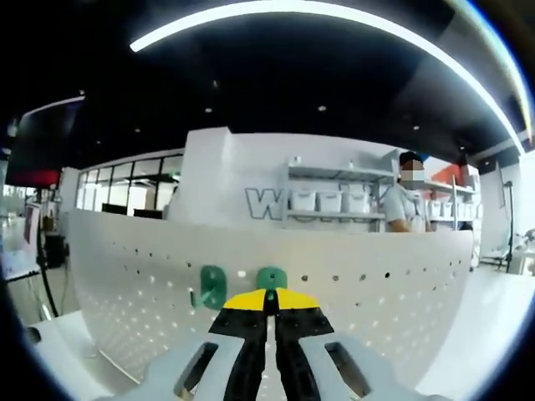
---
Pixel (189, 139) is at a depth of 2.66 meters.
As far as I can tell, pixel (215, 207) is 2.52 meters from the camera.
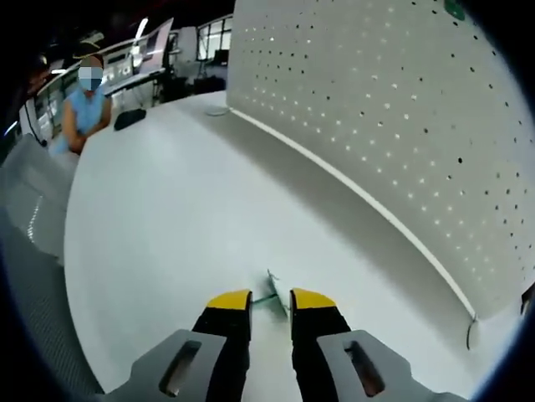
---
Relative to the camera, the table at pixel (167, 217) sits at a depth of 0.16 meters.
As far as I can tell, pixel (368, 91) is 0.15 meters from the camera.
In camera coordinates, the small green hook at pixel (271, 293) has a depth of 0.13 meters.
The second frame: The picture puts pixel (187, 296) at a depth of 0.12 meters.
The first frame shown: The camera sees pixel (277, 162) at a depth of 2.72 meters.
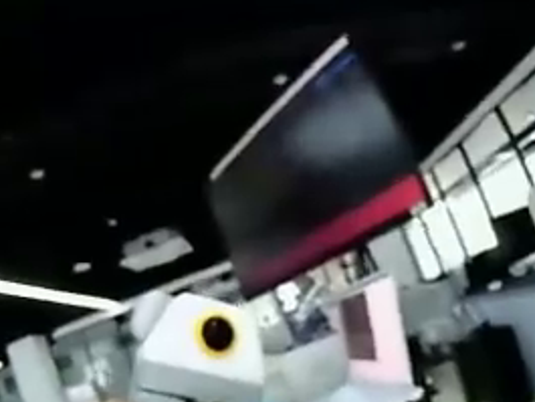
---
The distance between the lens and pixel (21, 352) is 4.59 meters.
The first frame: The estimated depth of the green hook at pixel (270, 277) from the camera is 0.13 meters.
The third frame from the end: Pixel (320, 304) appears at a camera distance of 0.13 meters.
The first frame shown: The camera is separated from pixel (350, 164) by 2.07 meters.
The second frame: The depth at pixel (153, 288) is 0.11 meters.
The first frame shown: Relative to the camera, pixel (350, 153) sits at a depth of 2.60 meters.
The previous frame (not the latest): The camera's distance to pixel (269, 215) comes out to 0.18 meters.
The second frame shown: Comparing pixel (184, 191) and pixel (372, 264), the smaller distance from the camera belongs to pixel (372, 264).
